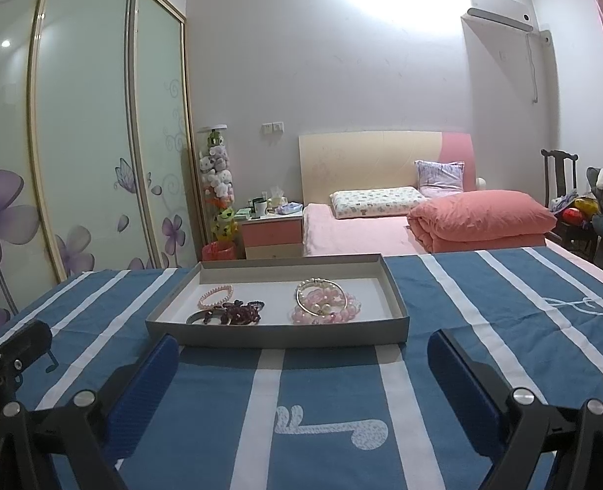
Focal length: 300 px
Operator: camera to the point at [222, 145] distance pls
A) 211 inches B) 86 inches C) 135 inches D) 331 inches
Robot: B)
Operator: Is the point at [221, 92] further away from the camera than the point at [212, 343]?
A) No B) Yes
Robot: B)
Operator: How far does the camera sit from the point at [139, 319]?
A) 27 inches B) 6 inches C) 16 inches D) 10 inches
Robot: C)
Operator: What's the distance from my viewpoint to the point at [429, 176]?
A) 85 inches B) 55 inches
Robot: A)
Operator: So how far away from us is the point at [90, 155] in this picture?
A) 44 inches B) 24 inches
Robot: A)
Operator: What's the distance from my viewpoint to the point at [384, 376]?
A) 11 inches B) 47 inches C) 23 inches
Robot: A)
